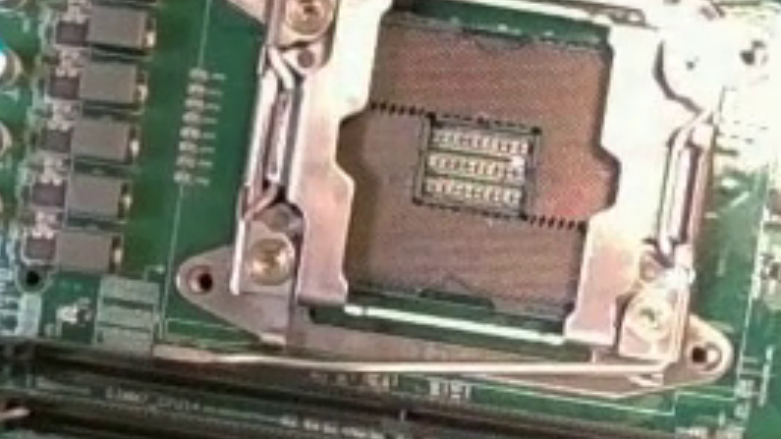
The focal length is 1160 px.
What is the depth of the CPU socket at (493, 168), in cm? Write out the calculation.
True span ≈ 8.3 cm
Endpoints: (247, 159), (710, 177)
Span in pixels = √((710 - 247)² + (177 - 159)²) = 463 px
Distance from the camera = focal length × true span / span in pixels = 1160 × 8.3 / 463 = 20.8 cm
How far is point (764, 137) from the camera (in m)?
0.210
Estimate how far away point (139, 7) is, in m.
0.215
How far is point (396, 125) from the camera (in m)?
0.212
